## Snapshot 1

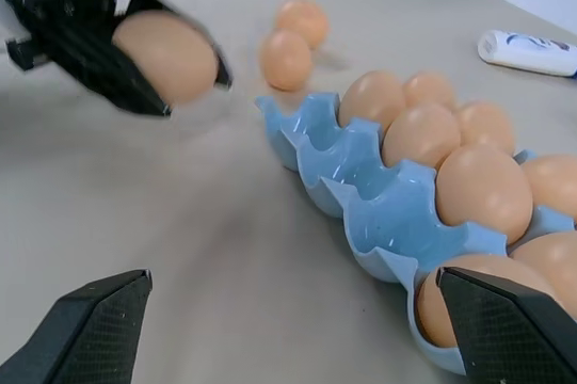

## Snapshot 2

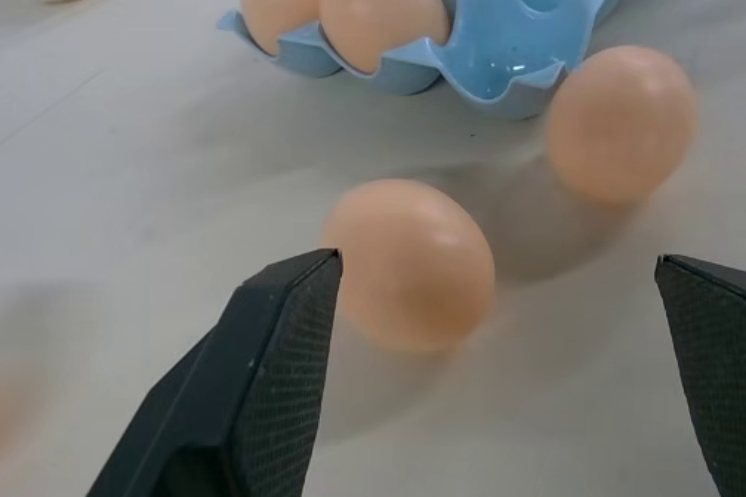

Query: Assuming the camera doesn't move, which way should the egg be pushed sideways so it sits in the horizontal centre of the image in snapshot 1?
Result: left
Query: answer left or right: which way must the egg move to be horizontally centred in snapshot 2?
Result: left
